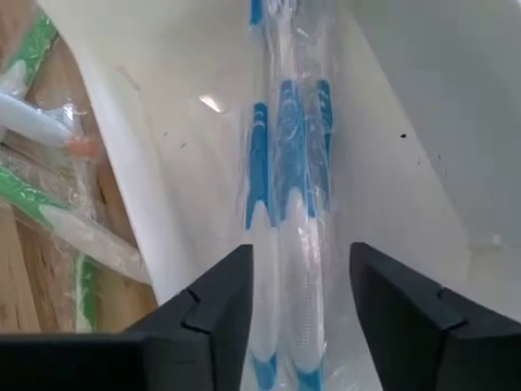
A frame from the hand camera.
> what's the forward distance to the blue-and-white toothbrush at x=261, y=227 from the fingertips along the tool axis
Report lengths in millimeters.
Roughly 33 millimeters ahead of the tips.
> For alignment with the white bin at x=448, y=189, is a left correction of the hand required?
No.
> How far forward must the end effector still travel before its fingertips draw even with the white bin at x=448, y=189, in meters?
0.06 meters ahead.
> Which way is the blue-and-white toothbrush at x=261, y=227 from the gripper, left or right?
Left, that's it.
